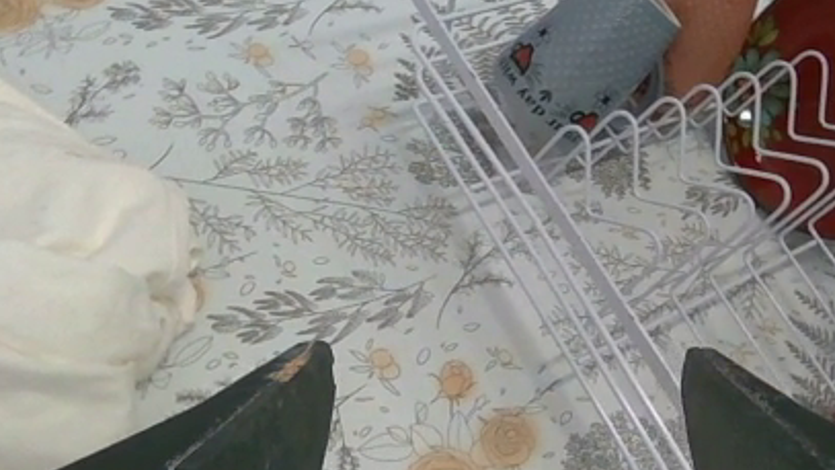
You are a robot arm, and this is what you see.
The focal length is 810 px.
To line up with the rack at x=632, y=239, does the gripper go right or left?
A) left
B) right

B) right

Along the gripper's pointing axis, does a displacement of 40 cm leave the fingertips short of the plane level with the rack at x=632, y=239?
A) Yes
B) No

B) No

